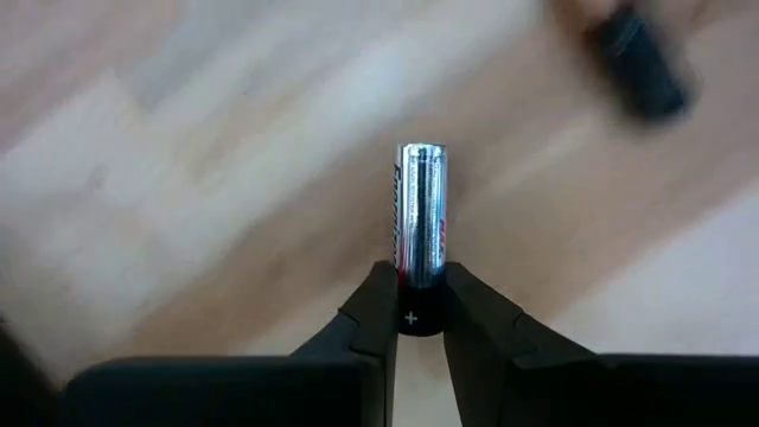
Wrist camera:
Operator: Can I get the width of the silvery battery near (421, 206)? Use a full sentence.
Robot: The physical width of the silvery battery near (421, 206) comes out to 1.2 centimeters.
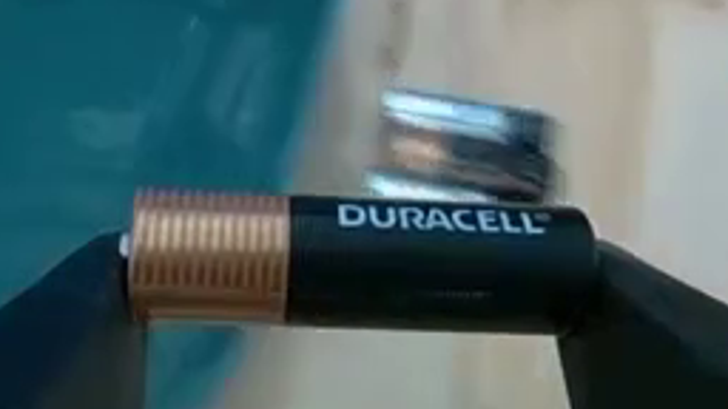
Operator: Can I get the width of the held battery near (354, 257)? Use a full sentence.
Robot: The physical width of the held battery near (354, 257) comes out to 1.3 centimeters.
